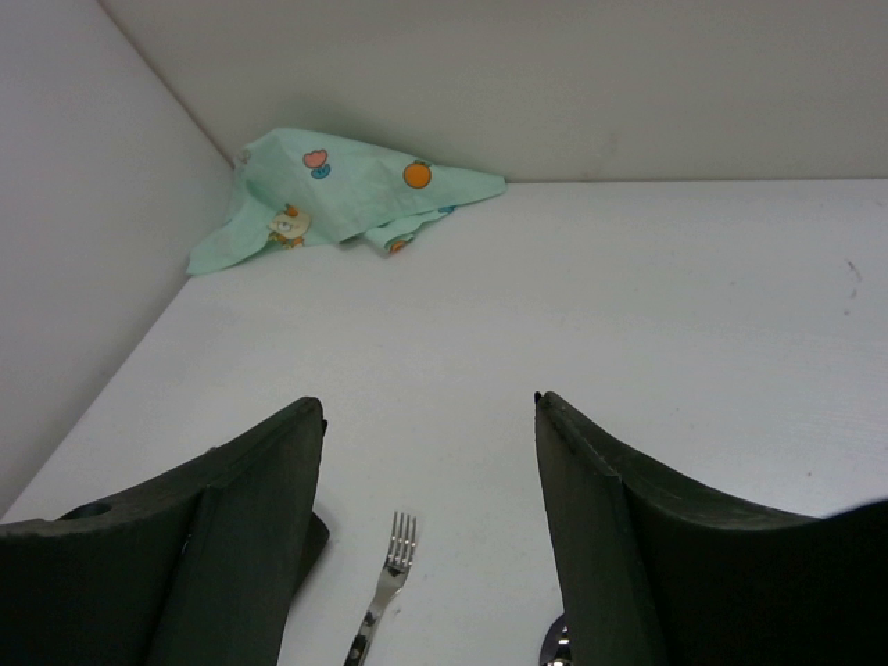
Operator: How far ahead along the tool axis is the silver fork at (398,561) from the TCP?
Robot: That'd be 0.069 meters.
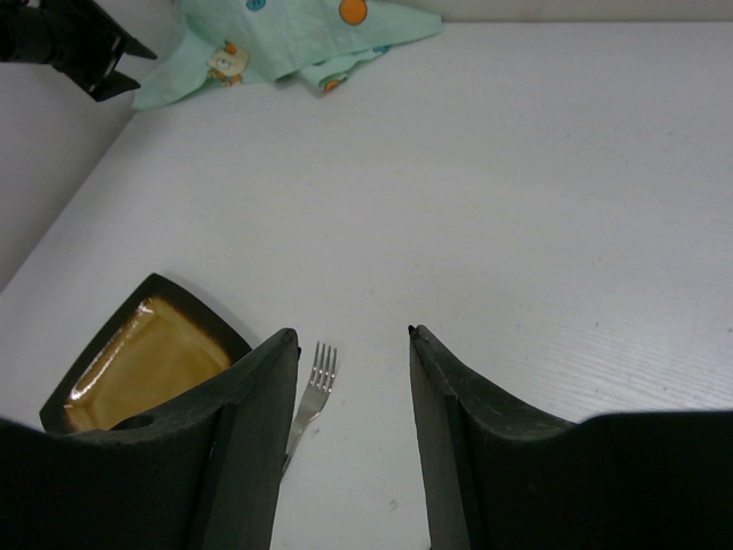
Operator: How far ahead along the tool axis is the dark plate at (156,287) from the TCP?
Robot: That'd be 0.236 meters.
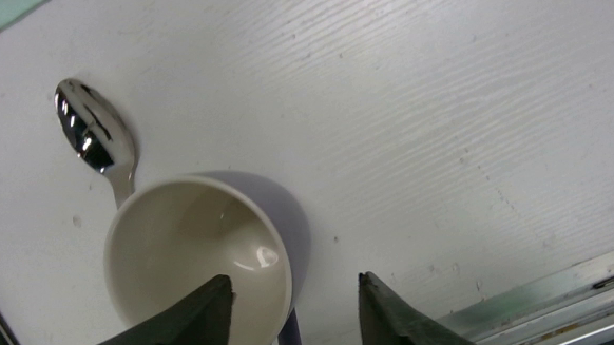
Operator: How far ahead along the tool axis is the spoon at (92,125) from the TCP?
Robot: That'd be 0.128 meters.
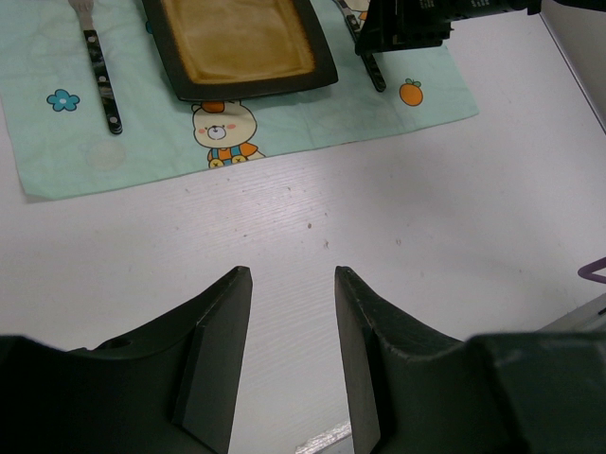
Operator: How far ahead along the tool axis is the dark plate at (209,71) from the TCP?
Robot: That'd be 0.314 meters.
